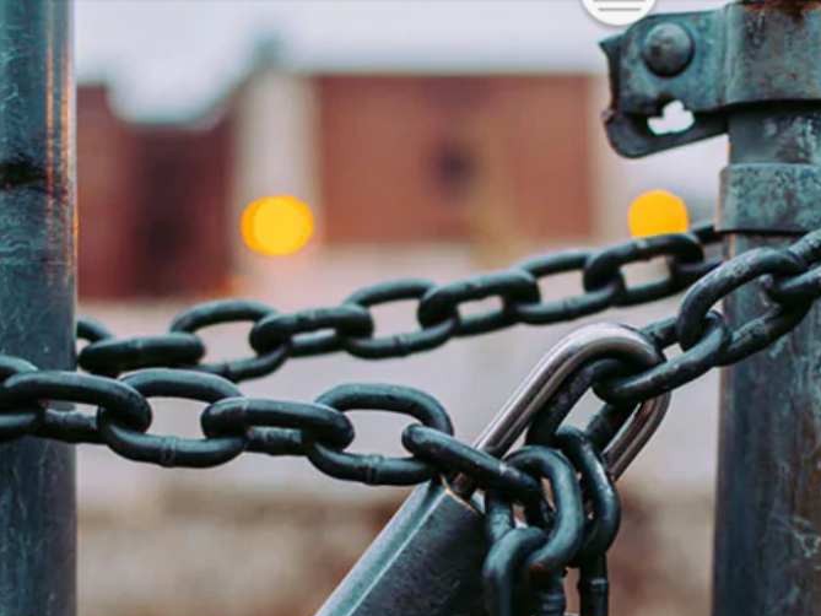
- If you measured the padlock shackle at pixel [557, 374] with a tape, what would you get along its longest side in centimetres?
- roughly 5.2 cm
